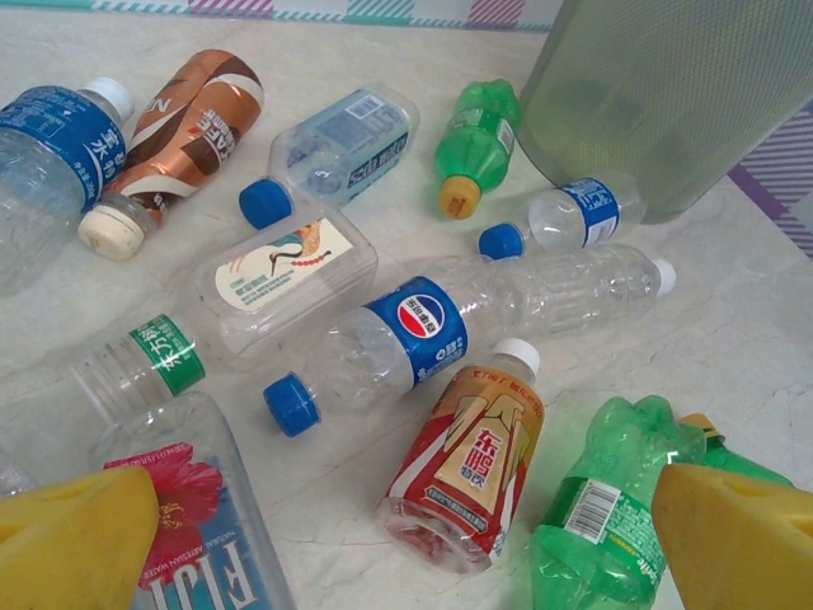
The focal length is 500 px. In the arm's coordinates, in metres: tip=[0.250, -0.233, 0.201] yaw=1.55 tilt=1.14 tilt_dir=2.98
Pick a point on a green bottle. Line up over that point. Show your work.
Green bottle: at (604, 515)
Going straight down, the gripper lands: below the picture
Offset right in the picture: about 0.141 m
Offset up in the picture: about 0.039 m
Picture right, in the arm's axes = (cos(yaw), sin(yaw)) = (cos(1.55), sin(1.55)) = (0.021, 1.000)
Picture up, in the arm's axes = (-sin(yaw), cos(yaw)) = (-1.000, 0.021)
Move = offset right * picture right + offset up * picture up = 0.141 * (0.021, 1.000) + 0.039 * (-1.000, 0.021) = (-0.036, 0.142) m
Goal = tip + move = (0.250, -0.233) + (-0.036, 0.142) = (0.214, -0.091) m
Distance to move = sqrt((-0.036)^2 + 0.142^2) = 0.146 m
Lined up before the move (within 0.02 m)? 0.146 >= 0.02, so no
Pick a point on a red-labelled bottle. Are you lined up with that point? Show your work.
Red-labelled bottle: at (463, 464)
Going straight down, the gripper lands: below the picture
Offset right in the picture: about 0.067 m
Offset up in the picture: about 0.055 m
Picture right, in the arm's axes = (cos(yaw), sin(yaw)) = (cos(1.55), sin(1.55)) = (0.021, 1.000)
Picture up, in the arm's axes = (-sin(yaw), cos(yaw)) = (-1.000, 0.021)
Move = offset right * picture right + offset up * picture up = 0.067 * (0.021, 1.000) + 0.055 * (-1.000, 0.021) = (-0.054, 0.068) m
Goal = tip + move = (0.250, -0.233) + (-0.054, 0.068) = (0.196, -0.165) m
Distance to move = sqrt((-0.054)^2 + 0.068^2) = 0.087 m
Lined up (within 0.02 m)? 0.087 >= 0.02, so no
